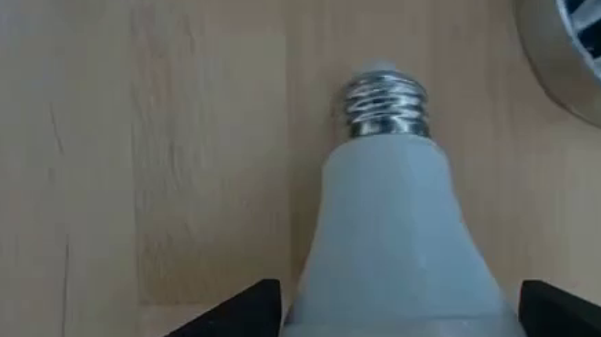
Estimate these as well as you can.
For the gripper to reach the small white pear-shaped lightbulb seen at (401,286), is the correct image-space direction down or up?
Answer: Up
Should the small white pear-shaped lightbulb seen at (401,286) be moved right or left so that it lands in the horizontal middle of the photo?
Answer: Left
